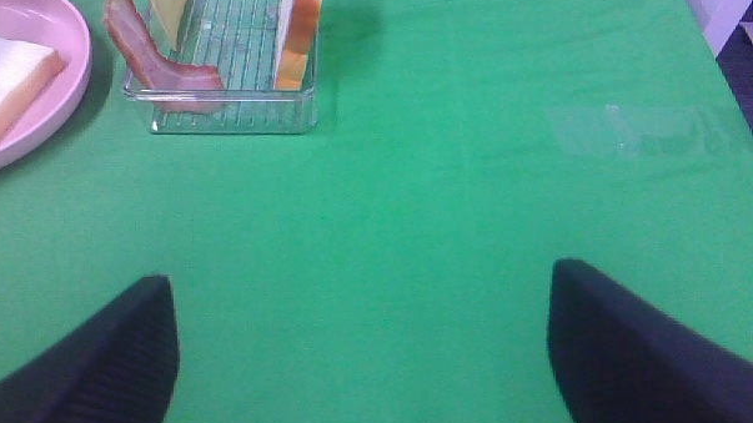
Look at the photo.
How far forward of the tool tip is the bacon strip located at column 142, row 40, along the tool axis? Use a full sentence. Only counting the approach direction, the bacon strip located at column 142, row 40 is forward of the fingertip plane by 350 mm.
If you want to line up with the bacon strip located at column 142, row 40, is it a left or a right move? Use a full sentence. Relative to my fingers, the bacon strip located at column 142, row 40 is on my left.
